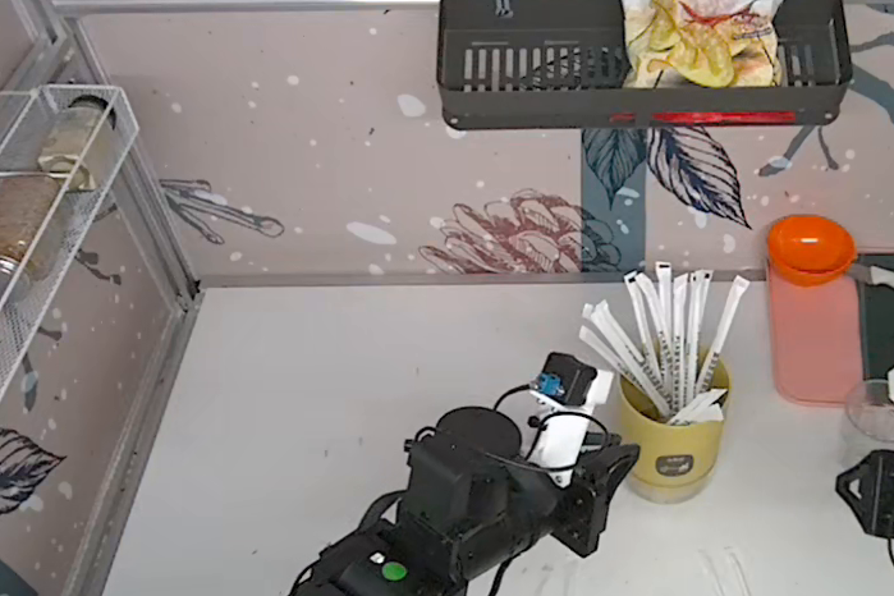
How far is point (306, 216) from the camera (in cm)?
121.0
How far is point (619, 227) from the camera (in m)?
1.235
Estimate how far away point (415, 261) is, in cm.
125.7
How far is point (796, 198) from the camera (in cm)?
121.4
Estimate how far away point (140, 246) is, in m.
1.189
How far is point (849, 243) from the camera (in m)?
1.204
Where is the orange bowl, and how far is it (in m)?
(802, 250), 1.214 m
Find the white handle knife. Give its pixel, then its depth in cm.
(878, 274), 121.7 cm
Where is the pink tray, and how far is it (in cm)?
(816, 333), 116.4 cm
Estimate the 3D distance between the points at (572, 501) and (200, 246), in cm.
77.8
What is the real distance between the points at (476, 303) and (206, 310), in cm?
35.5
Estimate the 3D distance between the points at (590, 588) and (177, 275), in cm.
70.6
